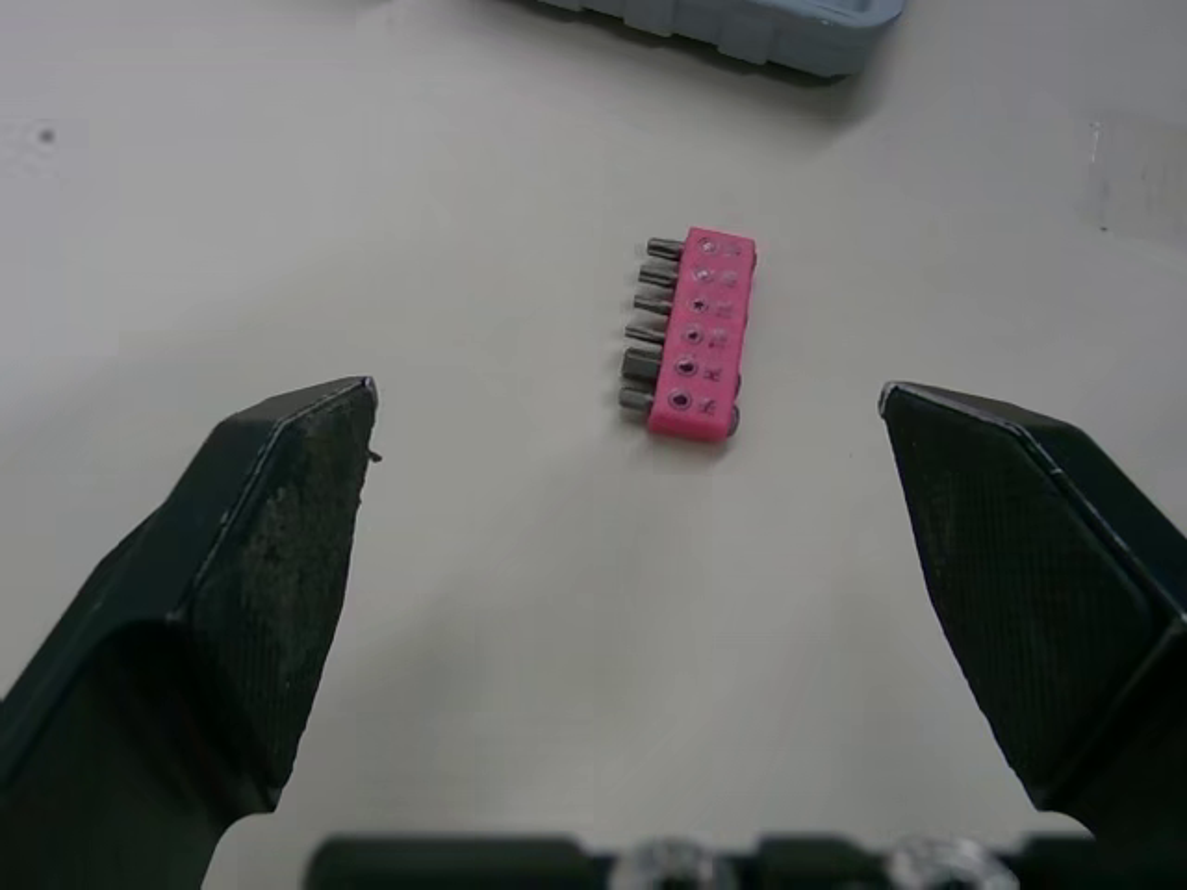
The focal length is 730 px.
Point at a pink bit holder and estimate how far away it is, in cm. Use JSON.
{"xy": [681, 384], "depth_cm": 15.5}
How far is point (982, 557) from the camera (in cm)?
7.5
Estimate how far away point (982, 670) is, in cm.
7.6
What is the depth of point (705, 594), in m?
0.134
